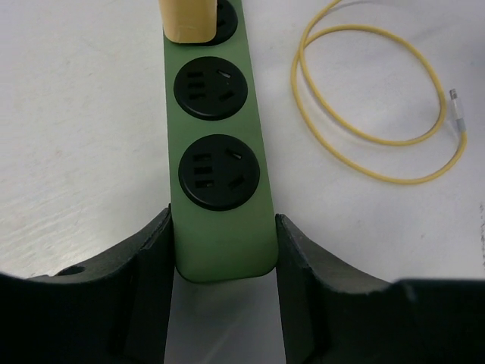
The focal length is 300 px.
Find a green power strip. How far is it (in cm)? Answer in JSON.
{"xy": [229, 244], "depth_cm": 12.5}
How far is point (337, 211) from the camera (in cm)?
17.4
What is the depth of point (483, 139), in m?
0.217
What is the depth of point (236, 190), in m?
0.129
